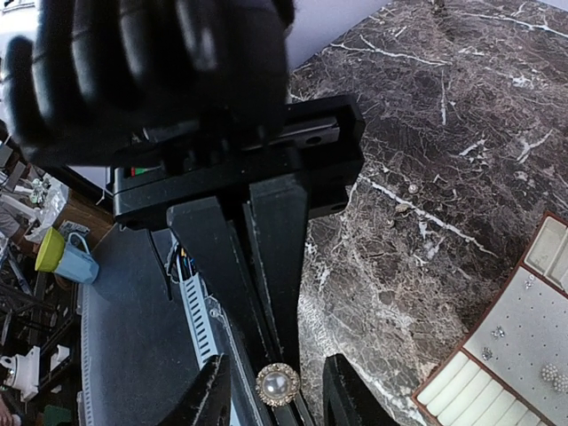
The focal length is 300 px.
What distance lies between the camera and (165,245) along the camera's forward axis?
1.786ft

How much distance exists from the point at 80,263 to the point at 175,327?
14.56 inches

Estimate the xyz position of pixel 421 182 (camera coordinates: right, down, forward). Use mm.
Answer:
(169, -36, 324)

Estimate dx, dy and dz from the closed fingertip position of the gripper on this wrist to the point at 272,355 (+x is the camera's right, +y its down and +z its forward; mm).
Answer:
(-2, -2, 7)

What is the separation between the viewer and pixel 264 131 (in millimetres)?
106

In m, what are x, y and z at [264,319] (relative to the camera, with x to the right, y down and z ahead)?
(-0.004, 0.037, 0.101)

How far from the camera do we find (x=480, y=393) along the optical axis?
17.7 centimetres

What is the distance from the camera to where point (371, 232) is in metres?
0.333

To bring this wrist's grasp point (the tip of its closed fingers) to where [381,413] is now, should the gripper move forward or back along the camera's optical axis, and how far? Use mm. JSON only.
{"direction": "back", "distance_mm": 35}

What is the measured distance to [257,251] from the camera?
9.8cm

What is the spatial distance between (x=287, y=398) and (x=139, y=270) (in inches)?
21.29

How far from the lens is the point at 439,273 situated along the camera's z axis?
0.267 metres

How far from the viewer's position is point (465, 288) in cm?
24.4

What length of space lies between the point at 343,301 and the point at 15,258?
3.688 m

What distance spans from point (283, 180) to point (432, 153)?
30.7cm

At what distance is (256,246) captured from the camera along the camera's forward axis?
0.098 metres

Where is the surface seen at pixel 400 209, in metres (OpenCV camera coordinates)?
(0.140, -0.005, 0.321)

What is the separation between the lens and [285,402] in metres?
0.088

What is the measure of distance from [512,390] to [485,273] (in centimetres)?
11.4

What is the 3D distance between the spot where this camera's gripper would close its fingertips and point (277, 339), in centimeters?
1.0

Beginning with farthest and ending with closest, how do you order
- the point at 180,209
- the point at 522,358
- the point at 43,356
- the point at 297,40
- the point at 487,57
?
the point at 43,356 > the point at 297,40 > the point at 487,57 > the point at 522,358 > the point at 180,209

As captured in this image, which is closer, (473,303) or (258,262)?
(258,262)

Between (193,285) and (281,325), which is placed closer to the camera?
(281,325)

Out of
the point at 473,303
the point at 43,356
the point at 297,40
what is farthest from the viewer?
the point at 43,356

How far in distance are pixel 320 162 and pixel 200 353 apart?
35.3 centimetres

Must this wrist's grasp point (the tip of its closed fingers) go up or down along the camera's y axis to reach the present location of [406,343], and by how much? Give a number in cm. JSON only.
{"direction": "down", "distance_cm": 7.2}

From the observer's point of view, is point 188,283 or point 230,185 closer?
point 230,185
